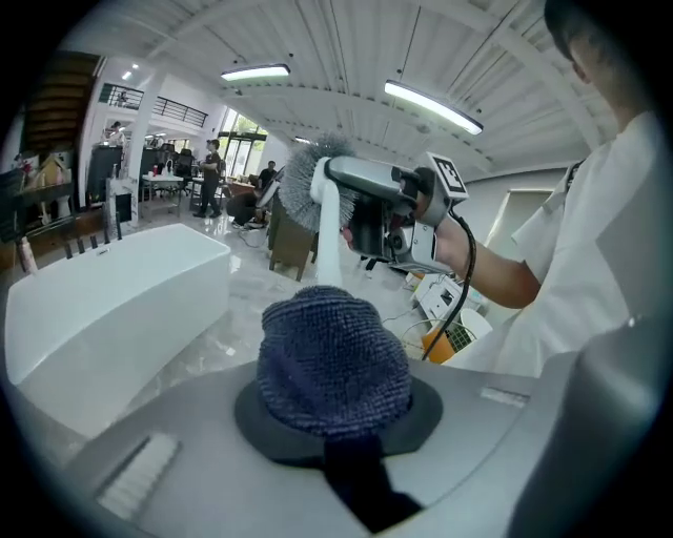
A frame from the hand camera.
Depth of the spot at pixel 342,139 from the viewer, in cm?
Relative to the camera, the spot at pixel 342,139 sits at a depth of 14.6 cm.
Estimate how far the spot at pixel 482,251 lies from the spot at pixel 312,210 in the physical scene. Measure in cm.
The vector from the spot at pixel 312,210 to the spot at pixel 482,251 has a length of 23.6 cm.
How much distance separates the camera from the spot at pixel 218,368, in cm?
The spot at pixel 218,368 is at a depth of 53.9 cm.
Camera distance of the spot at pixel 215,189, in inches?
The z-distance from the camera to the spot at pixel 215,189 is 87.7 in.
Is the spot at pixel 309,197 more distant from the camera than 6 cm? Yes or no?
Yes
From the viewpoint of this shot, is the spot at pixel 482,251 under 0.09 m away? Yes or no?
No
